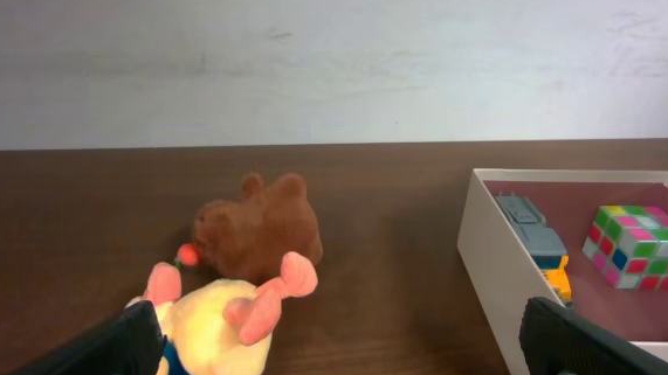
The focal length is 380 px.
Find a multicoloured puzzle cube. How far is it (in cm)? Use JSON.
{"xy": [641, 248], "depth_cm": 32.2}
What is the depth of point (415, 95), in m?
0.604
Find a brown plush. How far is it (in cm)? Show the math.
Pixel: (254, 229)
Endpoints: (197, 250), (312, 208)
Apparent span = √((312 − 197)² + (250 − 208)²) = 122 px
Real span ≈ 11.2 cm
Distance from the camera = focal length × real span / apparent span = 380 × 11.2 / 122 = 34.9 cm
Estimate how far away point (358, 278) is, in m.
0.357
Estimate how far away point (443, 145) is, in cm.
63.3
